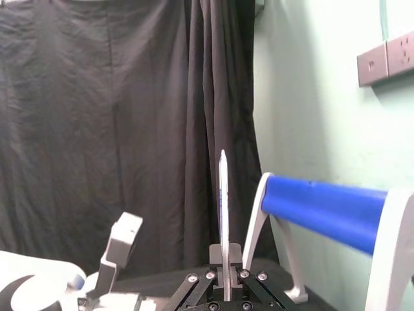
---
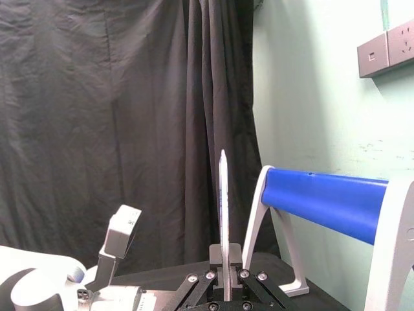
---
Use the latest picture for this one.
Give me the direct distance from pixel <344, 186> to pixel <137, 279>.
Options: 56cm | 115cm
56cm
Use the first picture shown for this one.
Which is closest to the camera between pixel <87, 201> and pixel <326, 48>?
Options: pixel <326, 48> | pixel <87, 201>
pixel <326, 48>
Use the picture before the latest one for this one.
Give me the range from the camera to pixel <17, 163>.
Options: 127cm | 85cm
127cm
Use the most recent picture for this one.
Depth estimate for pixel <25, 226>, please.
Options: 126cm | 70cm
126cm
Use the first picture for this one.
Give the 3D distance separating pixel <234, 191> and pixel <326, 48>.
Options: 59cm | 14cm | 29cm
59cm
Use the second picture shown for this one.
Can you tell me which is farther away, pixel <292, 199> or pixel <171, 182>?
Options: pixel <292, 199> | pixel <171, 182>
pixel <171, 182>
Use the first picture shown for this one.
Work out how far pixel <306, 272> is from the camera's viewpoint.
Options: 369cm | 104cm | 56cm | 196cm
104cm
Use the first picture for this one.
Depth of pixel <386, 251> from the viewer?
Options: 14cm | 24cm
24cm
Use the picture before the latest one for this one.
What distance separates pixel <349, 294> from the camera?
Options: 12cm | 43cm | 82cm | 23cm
82cm
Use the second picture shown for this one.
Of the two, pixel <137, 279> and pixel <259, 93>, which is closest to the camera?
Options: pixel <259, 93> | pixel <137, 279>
pixel <137, 279>
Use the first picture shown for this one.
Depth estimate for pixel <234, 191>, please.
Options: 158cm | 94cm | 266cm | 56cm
94cm
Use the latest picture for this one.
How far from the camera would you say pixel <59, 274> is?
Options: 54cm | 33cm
33cm
